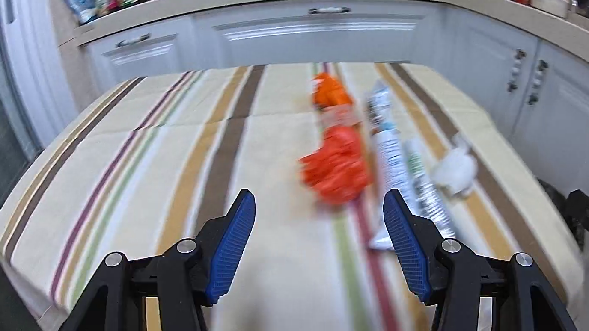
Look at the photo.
the orange bag at pixel column 337, row 172 grip opening - 5.4cm
lens-to-striped cloth at pixel column 318, row 323 distance - 14.3cm
